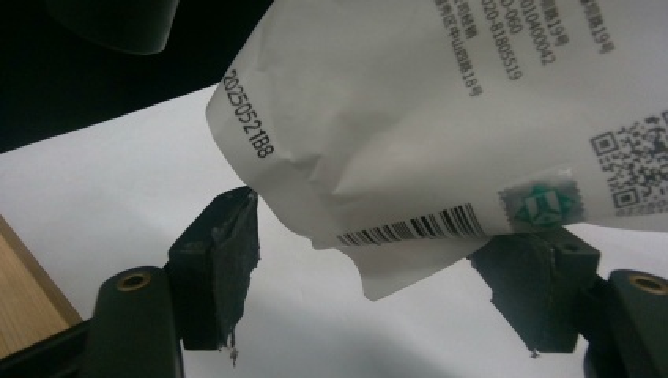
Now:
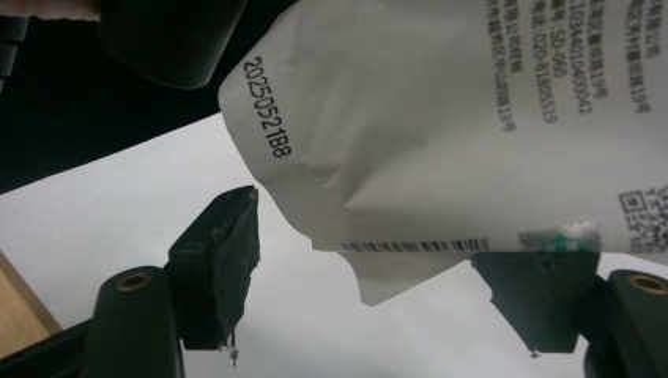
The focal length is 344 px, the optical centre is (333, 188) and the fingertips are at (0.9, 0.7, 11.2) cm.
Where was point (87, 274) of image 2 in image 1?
[80, 232]
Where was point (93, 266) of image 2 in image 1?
[86, 225]
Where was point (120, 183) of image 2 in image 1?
[117, 147]
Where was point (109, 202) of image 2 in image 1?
[104, 164]
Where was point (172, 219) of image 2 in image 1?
[167, 182]
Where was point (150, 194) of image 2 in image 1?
[146, 157]
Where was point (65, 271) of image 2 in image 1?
[57, 227]
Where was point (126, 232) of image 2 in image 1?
[120, 192]
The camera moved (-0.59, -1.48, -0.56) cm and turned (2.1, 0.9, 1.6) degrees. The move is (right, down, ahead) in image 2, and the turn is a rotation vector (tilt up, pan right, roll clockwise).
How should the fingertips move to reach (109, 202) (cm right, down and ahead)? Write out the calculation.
Match in image 1: (104, 164)
Lens distortion: small
With the camera's turn undone = (104, 164) rotated by (-2.1, -0.9, -1.6) degrees = (96, 183)
Disparity in y = 183 − 202 = -19 px
Pixels from centre = 183 − 188 = -5 px
Depth = (focal length × move down − pixels from centre × move ahead) / disparity = (344 × (-1.48) − (-5) × (-0.56)) / (-19) = (-509.12 − 2.8) / (-19) = -511.92 / (-19) = 26.9 cm
Right of the camera ≈ -17.7 cm
Down from the camera ≈ 1.1 cm
Offset = (right, down, depth) − fingertips = (-17.7, 1.1, 26.9) − (0.9, 0.7, 11.2) = (-18.6, 0.4, 15.7) cm
Between the fingers? no
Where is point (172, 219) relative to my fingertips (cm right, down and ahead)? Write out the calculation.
Match in image 1: (167, 182)
Lens distortion: small
With the camera's turn undone = (167, 182) rotated by (-2.1, -0.9, -1.6) degrees = (160, 199)
Disparity in y = 199 − 219 = -20 px
Pixels from centre = 199 − 188 = 11 px
Depth = (focal length × move down − pixels from centre × move ahead) / disparity = (344 × (-1.48) − 11 × (-0.56)) / (-20) = (-509.12 − (-6.16)) / (-20) = -502.96 / (-20) = 25.1 cm
Right of the camera = (x − centre x) × depth / focal length = (172 − 333) × 25.1 / 344 = -11.7 cm
Down from the camera = (y − centre y) × depth / focal length = (219 − 188) × 25.1 / 344 = 2.3 cm
Offset = (right, down, depth) − fingertips = (-11.7, 2.3, 25.1) − (0.9, 0.7, 11.2) = (-12.6, 1.6, 13.9) cm
Between the fingers? no
